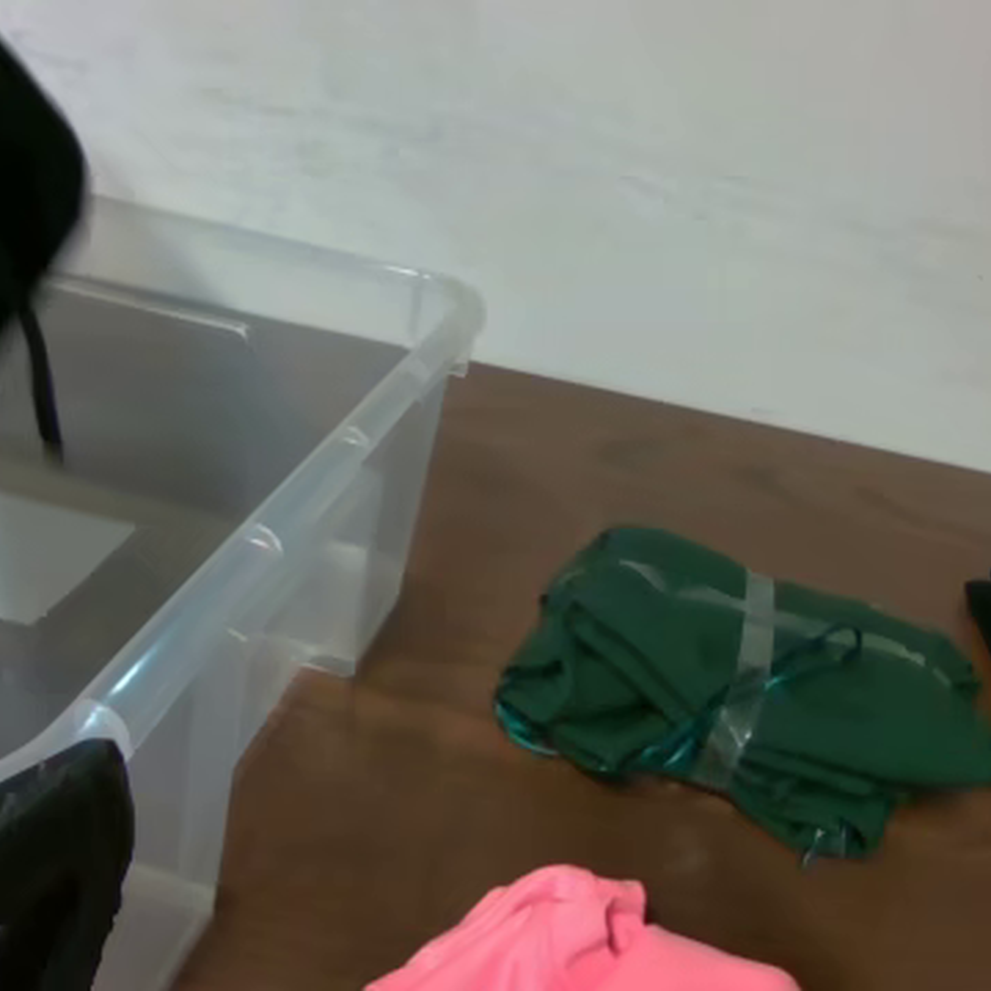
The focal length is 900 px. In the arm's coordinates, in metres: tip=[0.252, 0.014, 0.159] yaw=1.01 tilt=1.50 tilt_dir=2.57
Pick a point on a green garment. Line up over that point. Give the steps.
Green garment: pixel (626, 675)
Going straight down, the gripper lands: below the image
Error right in the image ≈ 0.036 m
Error up in the image ≈ 0.179 m
Image right, in the arm's axes = (cos(yaw), sin(yaw)) = (cos(1.01), sin(1.01)) = (0.532, 0.847)
Image up, in the arm's axes = (-sin(yaw), cos(yaw)) = (-0.847, 0.532)
Move = error right × image right + error up × image up = 0.036 × (0.532, 0.847) + 0.179 × (-0.847, 0.532) = (-0.132, 0.126) m
Goal = tip + move = (0.252, 0.014) + (-0.132, 0.126) = (0.120, 0.140) m
Length of the move = √((-0.132)² + 0.126²) = 0.182 m
Lined up before moving (within 0.02 m)? 0.182 ≥ 0.02, so no
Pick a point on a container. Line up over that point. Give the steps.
Container: pixel (39, 606)
Going straight down, the gripper lands: below the image
Error right in the image ≈ -0.181 m
Error up in the image ≈ 0.204 m
Image right, in the arm's axes = (cos(yaw), sin(yaw)) = (cos(1.01), sin(1.01)) = (0.532, 0.847)
Image up, in the arm's axes = (-sin(yaw), cos(yaw)) = (-0.847, 0.532)
Move = error right × image right + error up × image up = -0.181 × (0.532, 0.847) + 0.204 × (-0.847, 0.532) = (-0.269, -0.045) m
Goal = tip + move = (0.252, 0.014) + (-0.269, -0.045) = (-0.017, -0.031) m
Length of the move = √((-0.269)² + (-0.045)²) = 0.273 m
Lined up before moving (within 0.02 m)? 0.273 ≥ 0.02, so no
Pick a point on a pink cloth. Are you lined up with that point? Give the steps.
Pink cloth: pixel (554, 934)
Going straight down, the gripper lands: below the image
Error right in the image ≈ 0.014 m
Error up in the image ≈ 0.082 m
Image right, in the arm's axes = (cos(yaw), sin(yaw)) = (cos(1.01), sin(1.01)) = (0.532, 0.847)
Image up, in the arm's axes = (-sin(yaw), cos(yaw)) = (-0.847, 0.532)
Move = error right × image right + error up × image up = 0.014 × (0.532, 0.847) + 0.082 × (-0.847, 0.532) = (-0.062, 0.055) m
Goal = tip + move = (0.252, 0.014) + (-0.062, 0.055) = (0.190, 0.069) m
Length of the move = √((-0.062)² + 0.055²) = 0.083 m
Lined up (within 0.02 m)? 0.083 ≥ 0.02, so no
